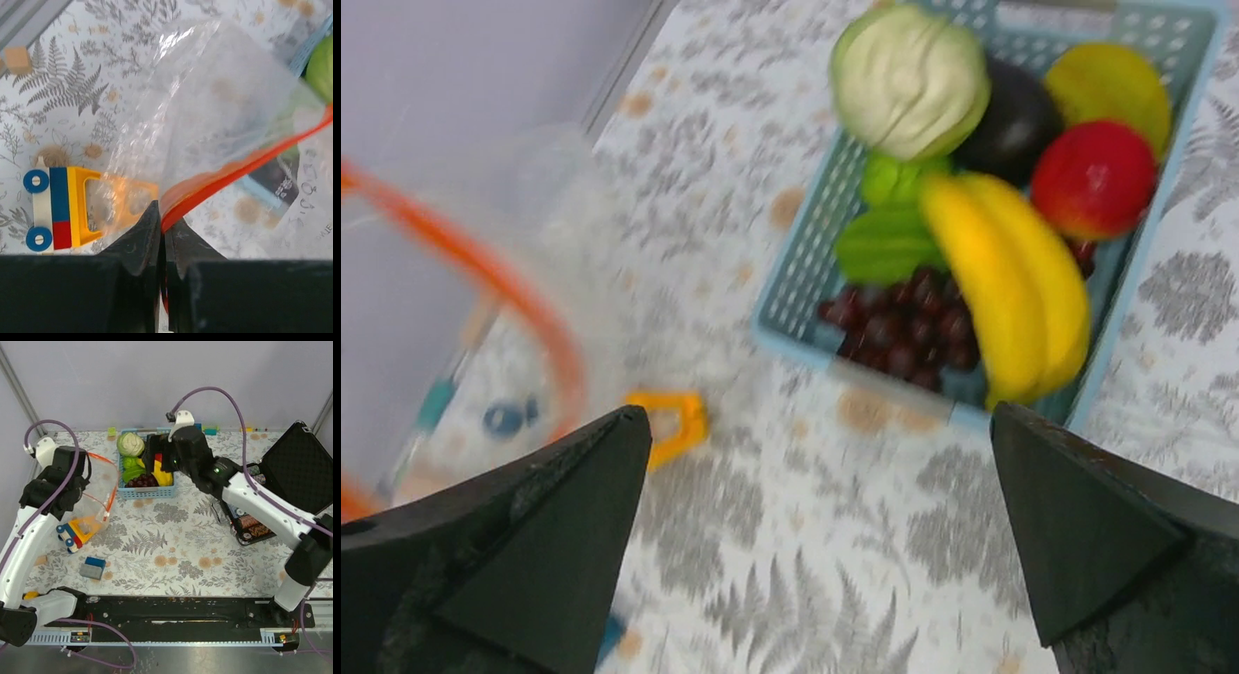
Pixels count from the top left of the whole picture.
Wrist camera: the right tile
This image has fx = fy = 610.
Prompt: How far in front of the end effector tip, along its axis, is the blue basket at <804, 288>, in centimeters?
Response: 22.6 cm.

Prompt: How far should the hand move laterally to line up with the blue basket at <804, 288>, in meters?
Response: 0.012 m left.

